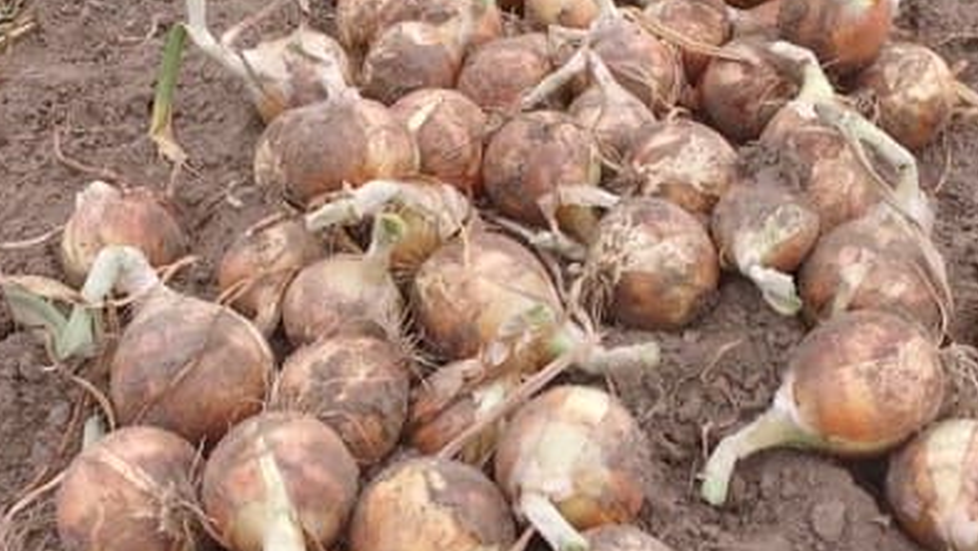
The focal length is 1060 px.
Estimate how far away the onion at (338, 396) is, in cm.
53.2
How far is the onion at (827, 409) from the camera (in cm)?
53.4
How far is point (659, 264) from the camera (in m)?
0.602
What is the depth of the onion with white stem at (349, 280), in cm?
58.0
